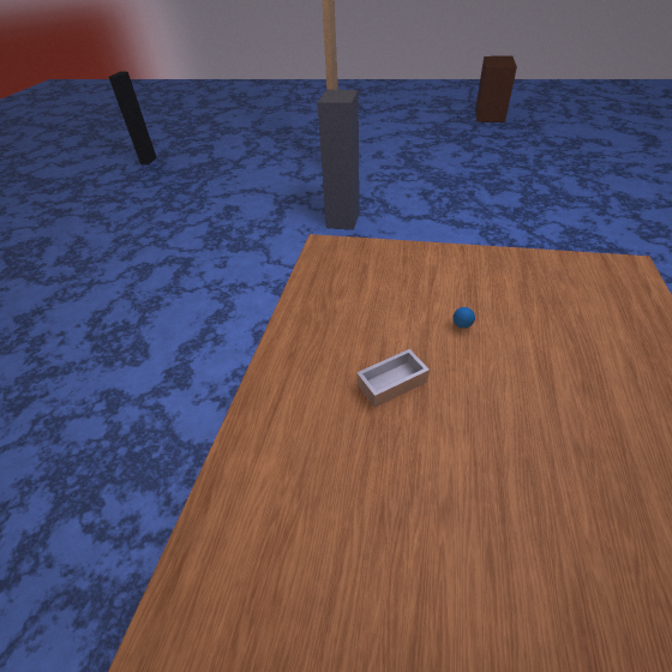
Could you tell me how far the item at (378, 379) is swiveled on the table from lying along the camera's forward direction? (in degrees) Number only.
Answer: 64
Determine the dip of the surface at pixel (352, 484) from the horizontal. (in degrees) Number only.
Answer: 0
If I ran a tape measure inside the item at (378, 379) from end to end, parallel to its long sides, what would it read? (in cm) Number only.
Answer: 9.2
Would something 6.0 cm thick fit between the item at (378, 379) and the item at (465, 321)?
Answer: yep
